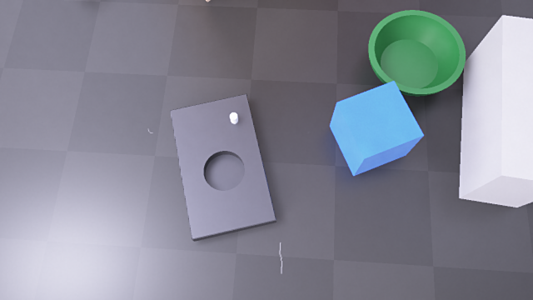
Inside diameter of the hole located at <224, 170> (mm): 26
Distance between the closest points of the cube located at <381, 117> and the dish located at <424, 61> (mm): 5
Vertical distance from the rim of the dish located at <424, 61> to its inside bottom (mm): 17
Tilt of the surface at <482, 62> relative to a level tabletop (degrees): 90
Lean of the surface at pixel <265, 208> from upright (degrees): 90
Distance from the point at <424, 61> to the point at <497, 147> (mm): 91
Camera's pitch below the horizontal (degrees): 71
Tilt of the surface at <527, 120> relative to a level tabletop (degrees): 0
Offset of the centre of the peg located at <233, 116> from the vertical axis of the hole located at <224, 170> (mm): 35
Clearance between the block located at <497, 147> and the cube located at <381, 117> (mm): 35
